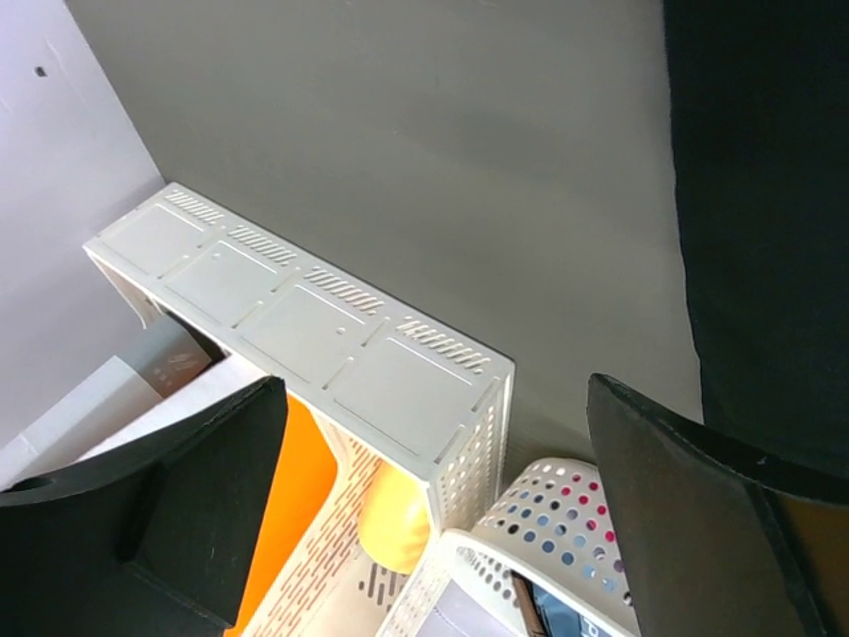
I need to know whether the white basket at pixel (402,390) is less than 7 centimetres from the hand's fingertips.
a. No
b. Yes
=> a. No
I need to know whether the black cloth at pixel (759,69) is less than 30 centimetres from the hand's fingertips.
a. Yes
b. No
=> a. Yes
